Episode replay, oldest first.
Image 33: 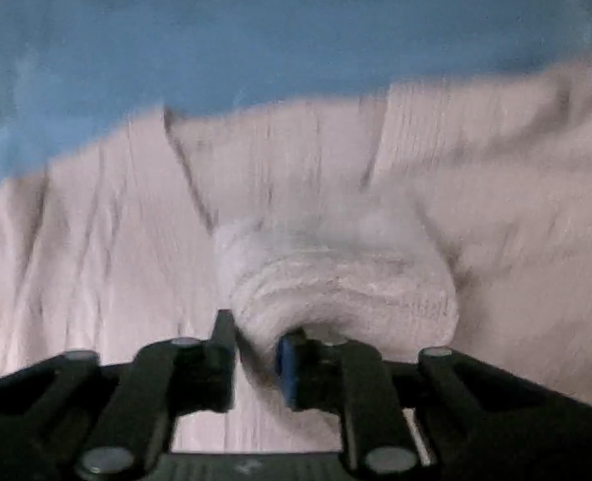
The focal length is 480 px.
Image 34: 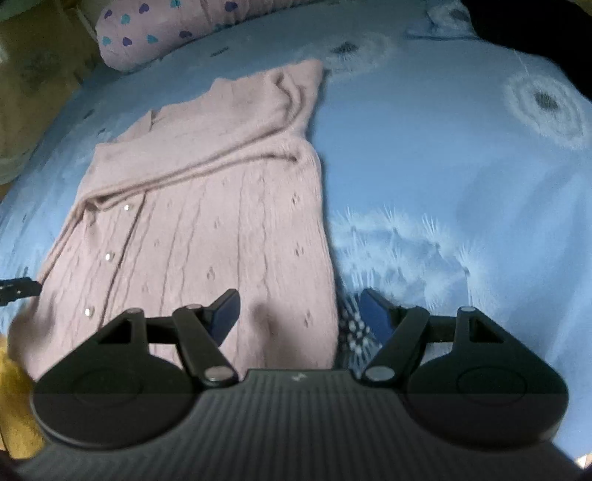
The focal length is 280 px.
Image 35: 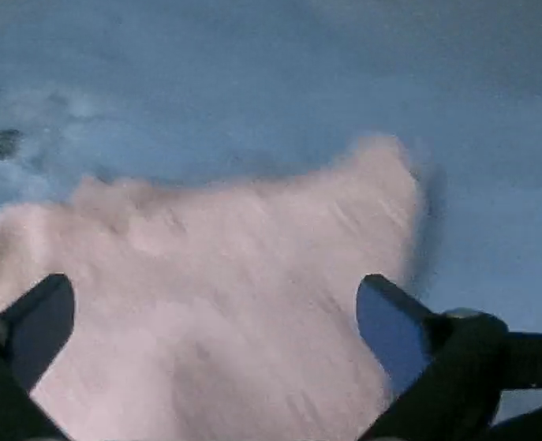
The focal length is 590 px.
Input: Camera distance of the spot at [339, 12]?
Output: About 41.6 cm.
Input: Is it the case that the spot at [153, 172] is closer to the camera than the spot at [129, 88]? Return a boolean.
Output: True
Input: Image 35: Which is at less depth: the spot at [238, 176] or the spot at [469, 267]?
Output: The spot at [469, 267].
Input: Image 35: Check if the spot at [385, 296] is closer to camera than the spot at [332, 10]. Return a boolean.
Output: True
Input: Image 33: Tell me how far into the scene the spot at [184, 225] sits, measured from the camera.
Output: About 25.7 cm.
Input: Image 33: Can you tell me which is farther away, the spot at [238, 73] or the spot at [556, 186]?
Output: The spot at [238, 73].
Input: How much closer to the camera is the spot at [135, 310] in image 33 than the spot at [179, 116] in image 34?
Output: 14.6 cm.
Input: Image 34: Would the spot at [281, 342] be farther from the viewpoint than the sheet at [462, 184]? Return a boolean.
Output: False
